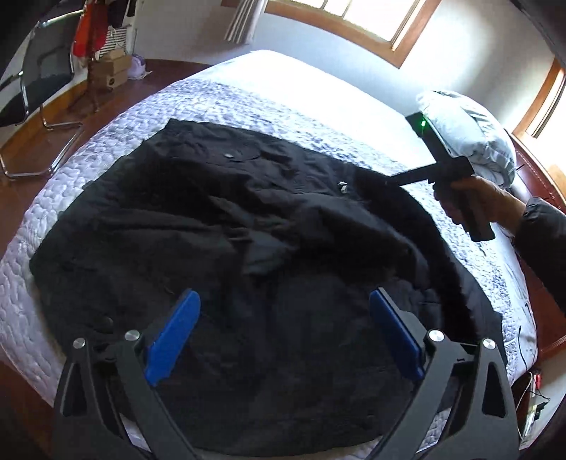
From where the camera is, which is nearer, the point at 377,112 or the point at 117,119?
the point at 117,119

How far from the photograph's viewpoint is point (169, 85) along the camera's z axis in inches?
17.63

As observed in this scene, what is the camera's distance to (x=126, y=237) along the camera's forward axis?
6.23 inches

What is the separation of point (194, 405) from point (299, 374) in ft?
0.306

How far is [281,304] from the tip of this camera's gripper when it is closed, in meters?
0.052

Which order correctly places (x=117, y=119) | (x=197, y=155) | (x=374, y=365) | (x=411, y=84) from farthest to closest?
(x=411, y=84) > (x=117, y=119) > (x=197, y=155) > (x=374, y=365)

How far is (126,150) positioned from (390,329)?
39.0 cm

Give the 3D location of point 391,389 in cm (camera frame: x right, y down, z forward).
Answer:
(11.7, 16.8, 16.6)

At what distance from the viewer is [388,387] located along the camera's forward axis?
6.60 inches

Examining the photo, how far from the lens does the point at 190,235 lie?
175mm

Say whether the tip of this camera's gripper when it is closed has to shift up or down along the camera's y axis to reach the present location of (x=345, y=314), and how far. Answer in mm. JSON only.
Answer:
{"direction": "down", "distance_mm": 41}

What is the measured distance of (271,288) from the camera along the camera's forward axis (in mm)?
178

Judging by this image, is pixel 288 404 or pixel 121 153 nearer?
pixel 288 404

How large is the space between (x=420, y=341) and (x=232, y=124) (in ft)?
1.471

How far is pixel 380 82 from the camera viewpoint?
5.060 feet

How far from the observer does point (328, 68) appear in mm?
1521

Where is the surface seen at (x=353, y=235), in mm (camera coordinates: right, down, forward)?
(74, 3, 218)

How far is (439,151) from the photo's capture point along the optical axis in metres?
0.193

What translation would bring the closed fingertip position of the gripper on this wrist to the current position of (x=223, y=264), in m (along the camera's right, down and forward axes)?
(-0.048, -0.009, 0.042)

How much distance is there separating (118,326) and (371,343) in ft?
0.738

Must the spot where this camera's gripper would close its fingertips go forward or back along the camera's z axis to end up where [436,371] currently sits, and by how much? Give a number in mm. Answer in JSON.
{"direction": "back", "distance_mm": 85}

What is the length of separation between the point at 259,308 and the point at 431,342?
0.441ft

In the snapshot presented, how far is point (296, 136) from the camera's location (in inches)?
17.77

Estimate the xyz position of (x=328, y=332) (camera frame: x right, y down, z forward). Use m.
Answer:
(0.041, 0.089, 0.179)

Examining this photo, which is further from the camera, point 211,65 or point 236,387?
point 211,65

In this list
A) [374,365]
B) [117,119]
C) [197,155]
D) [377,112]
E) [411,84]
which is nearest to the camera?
[374,365]
